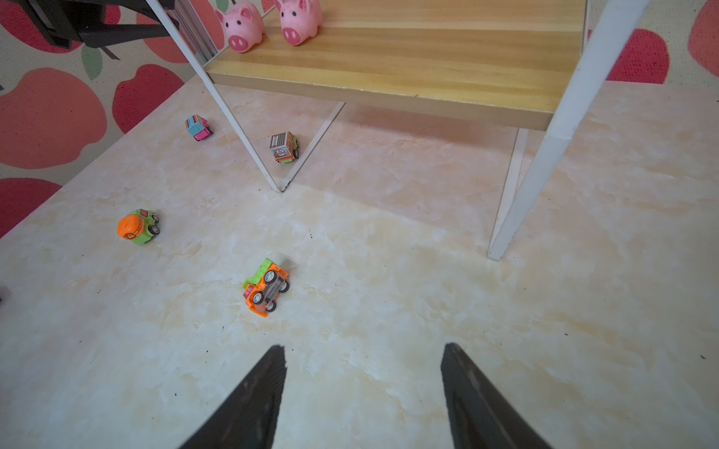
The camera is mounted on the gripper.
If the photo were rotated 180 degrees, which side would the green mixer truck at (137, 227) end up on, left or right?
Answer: Right.
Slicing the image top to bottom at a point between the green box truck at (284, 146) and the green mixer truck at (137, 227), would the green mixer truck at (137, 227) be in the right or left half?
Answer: Left.
